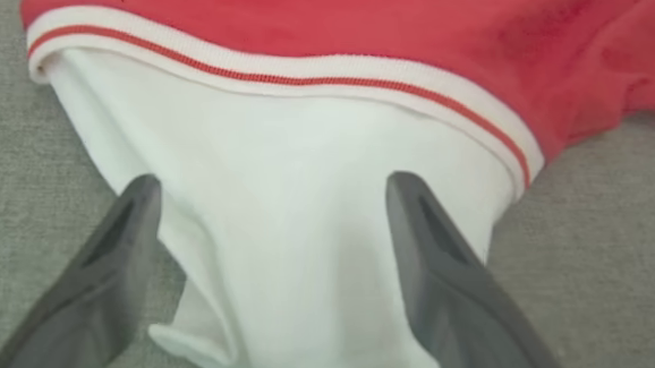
The depth of pixel (x=385, y=165) is 14.1 centimeters.
Comparing how far pixel (x=452, y=241) and pixel (x=47, y=25) are from the camera, the farther is pixel (x=47, y=25).
Comparing how far pixel (x=164, y=318) and pixel (x=477, y=314) are from the camera, the nearer is pixel (x=477, y=314).
From the viewpoint of this photo, pixel (x=423, y=125) is 15.0 centimeters away.
In camera coordinates, pixel (x=302, y=182) has a depth of 13.6 centimeters.
